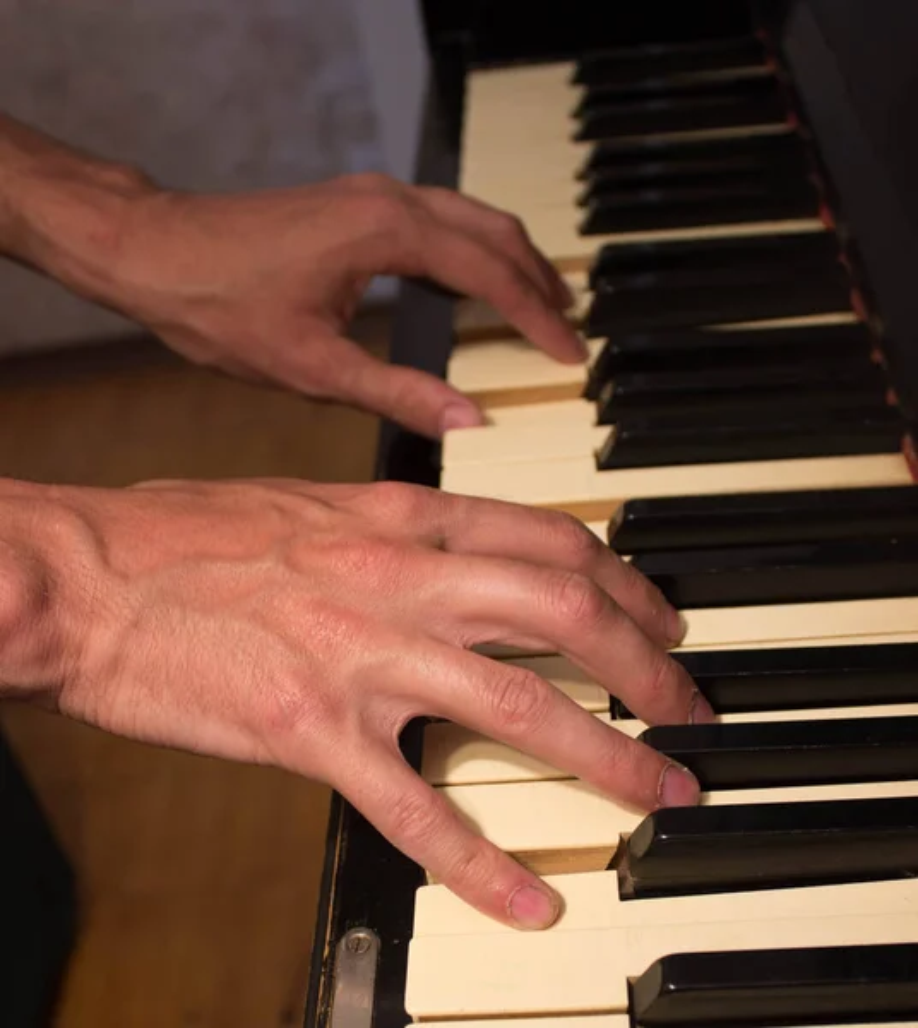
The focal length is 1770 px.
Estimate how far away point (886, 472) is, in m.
0.540
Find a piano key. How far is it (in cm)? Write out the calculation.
Location: (656, 482)
Opposite edges: (441, 485), (910, 475)
Span in pixels = √((910 − 441)² + (485 − 475)²) = 469 px
Physical span ≈ 14.5 cm
Depth = focal length × physical span ÷ span in pixels = 1770 × 14.5 ÷ 469 = 54.7 cm
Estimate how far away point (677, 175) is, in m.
0.666
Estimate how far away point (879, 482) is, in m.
0.539
